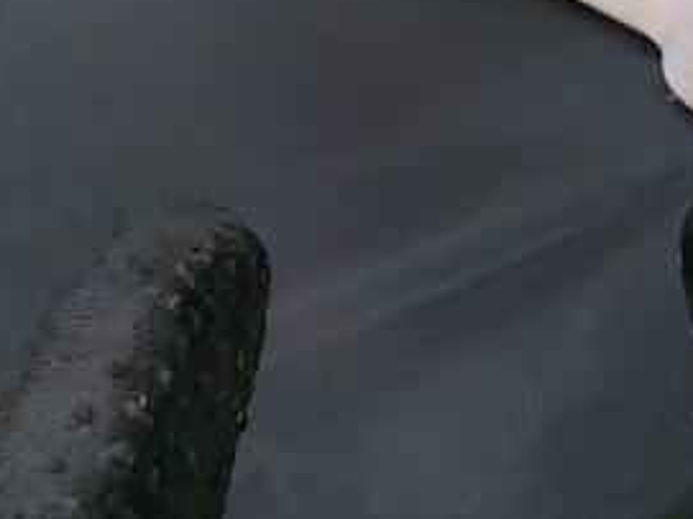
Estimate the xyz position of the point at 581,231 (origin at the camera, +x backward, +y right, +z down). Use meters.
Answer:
(-0.221, 0.051, -0.006)

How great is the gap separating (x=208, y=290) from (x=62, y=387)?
0.75 inches

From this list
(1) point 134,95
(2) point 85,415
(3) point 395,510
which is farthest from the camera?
(1) point 134,95

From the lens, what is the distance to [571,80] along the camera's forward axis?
0.265 meters

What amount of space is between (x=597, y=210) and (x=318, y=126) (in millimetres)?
71

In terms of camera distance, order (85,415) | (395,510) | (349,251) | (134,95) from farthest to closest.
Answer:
(134,95) > (349,251) > (395,510) > (85,415)

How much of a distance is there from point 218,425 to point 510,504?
9.9 centimetres

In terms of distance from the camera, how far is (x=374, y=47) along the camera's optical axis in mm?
278

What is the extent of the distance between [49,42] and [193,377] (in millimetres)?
224

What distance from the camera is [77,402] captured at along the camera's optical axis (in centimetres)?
6.7

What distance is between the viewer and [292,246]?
21.9cm

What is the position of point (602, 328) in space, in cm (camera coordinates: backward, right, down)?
(-19.9, 5.0, 1.3)

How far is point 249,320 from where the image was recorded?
3.86 inches

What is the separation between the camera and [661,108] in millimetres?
256

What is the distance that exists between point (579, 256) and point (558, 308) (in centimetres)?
1.7

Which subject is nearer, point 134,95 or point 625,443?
point 625,443

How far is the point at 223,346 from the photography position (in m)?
0.087

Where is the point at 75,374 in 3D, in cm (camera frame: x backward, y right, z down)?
(-6.9, -1.7, 0.7)

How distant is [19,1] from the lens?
29.5 centimetres

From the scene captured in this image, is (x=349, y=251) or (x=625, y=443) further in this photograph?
(x=349, y=251)

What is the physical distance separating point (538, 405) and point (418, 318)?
30mm

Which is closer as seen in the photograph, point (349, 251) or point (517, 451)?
point (517, 451)

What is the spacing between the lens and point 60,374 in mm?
69
